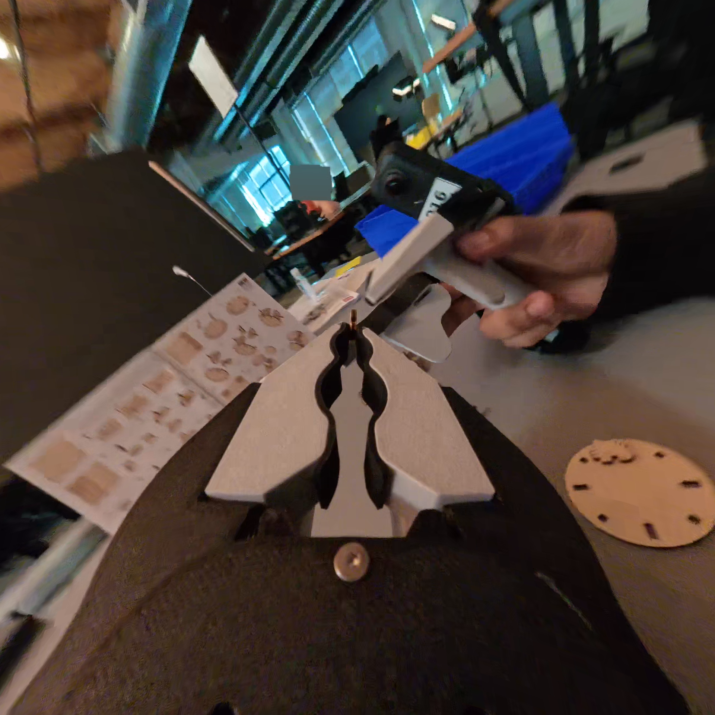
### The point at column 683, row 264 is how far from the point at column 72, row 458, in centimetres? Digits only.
56.7

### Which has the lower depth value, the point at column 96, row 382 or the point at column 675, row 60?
point at column 96, row 382

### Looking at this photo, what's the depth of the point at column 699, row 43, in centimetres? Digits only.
115.6

